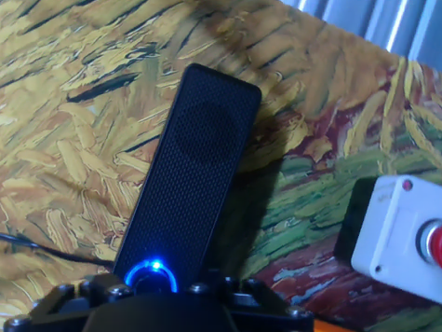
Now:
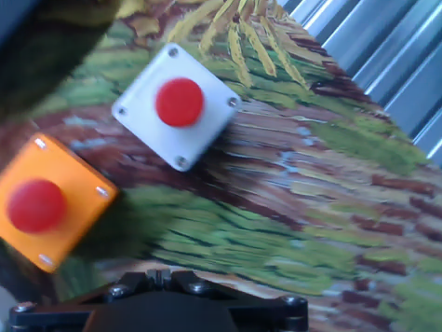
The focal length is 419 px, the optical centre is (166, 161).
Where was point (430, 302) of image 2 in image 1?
out of view
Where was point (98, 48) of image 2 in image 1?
[278, 190]
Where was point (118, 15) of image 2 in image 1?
[287, 149]
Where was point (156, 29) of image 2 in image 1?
[331, 148]
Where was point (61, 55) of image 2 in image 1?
[245, 212]
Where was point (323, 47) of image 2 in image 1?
out of view
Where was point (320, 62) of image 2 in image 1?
out of view
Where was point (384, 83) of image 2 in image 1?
out of view
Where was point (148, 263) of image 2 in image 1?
out of view
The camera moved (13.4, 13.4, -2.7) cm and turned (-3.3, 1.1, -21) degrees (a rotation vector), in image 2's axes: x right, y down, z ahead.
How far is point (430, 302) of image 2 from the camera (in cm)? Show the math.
In image 1: out of view, so can't triangulate
Estimated depth ≈ 37.0 cm
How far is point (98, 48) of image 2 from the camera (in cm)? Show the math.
In image 1: (278, 190)
Lens distortion: small
Without the rotation = (278, 190) rotated by (3.3, -1.1, 21) degrees = (256, 203)
Parallax in x = 256 − 98 = 158 px
Pixels from centre = 256 − 166 = 90 px
Depth = (focal length × move right − pixels from centre × move ahead) / parallax = (419 × 13.4 − 90 × (-2.7)) / 158 = (5614.6 − (-243)) / 158 = 5857.6 / 158 = 37.1 cm
